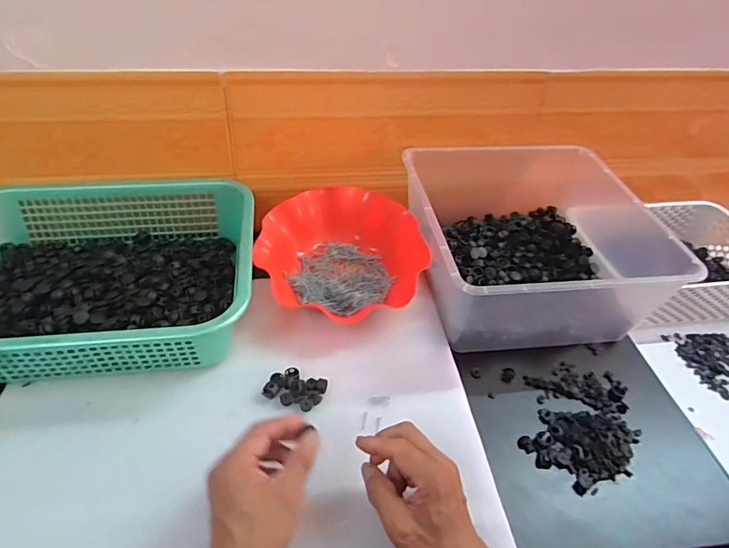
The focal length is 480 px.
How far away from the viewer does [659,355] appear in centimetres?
79.8

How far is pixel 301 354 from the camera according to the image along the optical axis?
0.589 meters

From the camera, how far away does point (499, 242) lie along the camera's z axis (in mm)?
771

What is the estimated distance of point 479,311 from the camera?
1.869 feet

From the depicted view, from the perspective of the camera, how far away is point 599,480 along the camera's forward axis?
0.525m

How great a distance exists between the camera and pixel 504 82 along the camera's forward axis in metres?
0.692

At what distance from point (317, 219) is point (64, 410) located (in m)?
0.396

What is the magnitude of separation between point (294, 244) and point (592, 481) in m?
0.453

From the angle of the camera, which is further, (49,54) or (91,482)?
(49,54)

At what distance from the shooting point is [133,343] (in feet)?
1.644

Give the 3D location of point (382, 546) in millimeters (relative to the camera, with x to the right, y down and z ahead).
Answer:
(15, 243, 443)

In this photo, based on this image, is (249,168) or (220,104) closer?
(220,104)

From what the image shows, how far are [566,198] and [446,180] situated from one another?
0.250 meters

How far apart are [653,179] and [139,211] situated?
1.007 metres

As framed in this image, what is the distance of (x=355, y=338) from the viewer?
0.614 meters

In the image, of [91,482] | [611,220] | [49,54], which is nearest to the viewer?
[91,482]

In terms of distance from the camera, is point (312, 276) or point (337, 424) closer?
point (337, 424)

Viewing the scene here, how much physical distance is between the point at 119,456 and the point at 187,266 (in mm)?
248

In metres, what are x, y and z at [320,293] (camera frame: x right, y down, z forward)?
(-0.060, 0.024, 0.644)

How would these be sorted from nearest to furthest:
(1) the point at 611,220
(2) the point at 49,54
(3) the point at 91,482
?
(3) the point at 91,482 → (2) the point at 49,54 → (1) the point at 611,220

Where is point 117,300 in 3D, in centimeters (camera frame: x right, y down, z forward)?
(-30.2, 3.2, 57.4)

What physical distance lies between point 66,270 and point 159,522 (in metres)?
0.359

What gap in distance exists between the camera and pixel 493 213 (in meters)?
0.817
